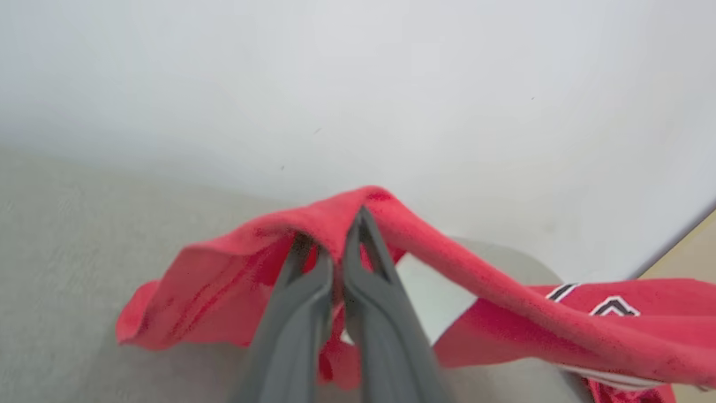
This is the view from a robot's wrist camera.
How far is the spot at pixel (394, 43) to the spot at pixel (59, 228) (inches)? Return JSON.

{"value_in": 19.9}

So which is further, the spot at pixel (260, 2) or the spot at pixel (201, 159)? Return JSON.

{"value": "spot at pixel (201, 159)"}

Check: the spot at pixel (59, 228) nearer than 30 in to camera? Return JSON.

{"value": true}

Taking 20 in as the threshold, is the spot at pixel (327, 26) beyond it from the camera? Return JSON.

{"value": true}

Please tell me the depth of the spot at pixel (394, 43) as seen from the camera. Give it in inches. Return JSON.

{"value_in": 25.7}

